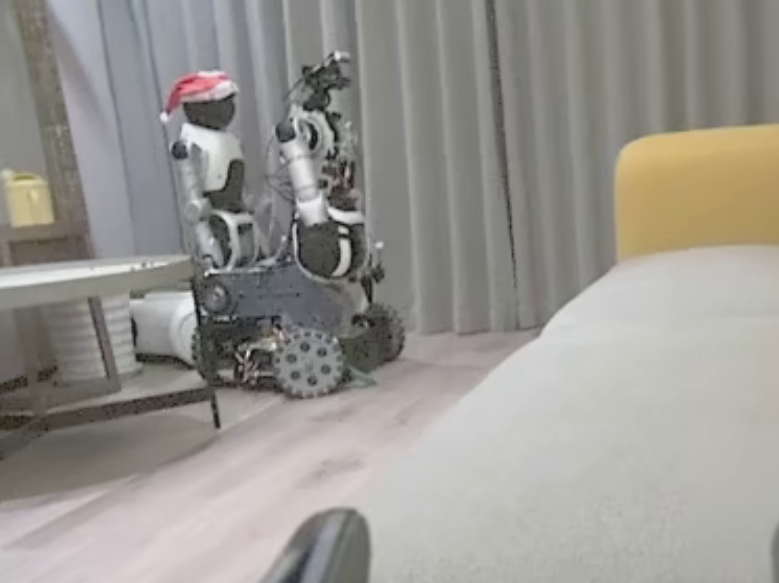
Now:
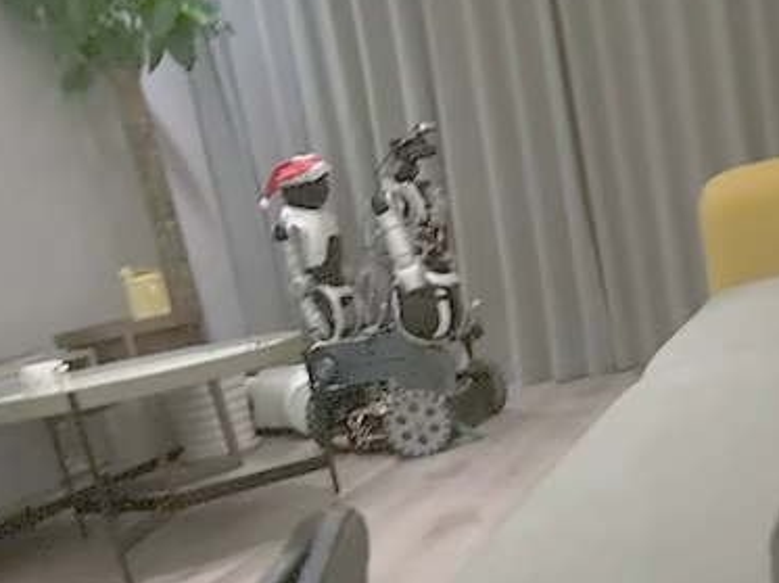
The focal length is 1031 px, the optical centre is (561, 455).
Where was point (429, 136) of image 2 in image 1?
[343, 67]
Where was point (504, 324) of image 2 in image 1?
[406, 270]
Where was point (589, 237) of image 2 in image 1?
[502, 189]
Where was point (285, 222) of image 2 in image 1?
[184, 140]
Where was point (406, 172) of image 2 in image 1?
[316, 101]
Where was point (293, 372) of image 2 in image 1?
[181, 299]
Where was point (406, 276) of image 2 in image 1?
[308, 210]
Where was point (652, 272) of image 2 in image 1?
[561, 232]
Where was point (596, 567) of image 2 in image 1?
[463, 527]
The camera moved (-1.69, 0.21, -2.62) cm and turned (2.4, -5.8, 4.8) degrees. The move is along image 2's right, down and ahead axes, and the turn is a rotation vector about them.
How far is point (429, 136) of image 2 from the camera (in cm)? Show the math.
Same point in image 1: (343, 67)
Lens distortion: small
Without the rotation = (343, 67) rotated by (-2.4, 5.8, -4.8) degrees = (424, 136)
Shift in x = 424 - 429 = -5 px, too small to triangulate
Depth by eye: about 312.9 cm
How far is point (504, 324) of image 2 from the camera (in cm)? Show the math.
Same point in image 1: (406, 270)
Lens distortion: small
Without the rotation = (406, 270) rotated by (-2.4, 5.8, -4.8) degrees = (499, 325)
Shift in x = 499 - 504 = -5 px, too small to triangulate
Depth by eye: about 404.5 cm
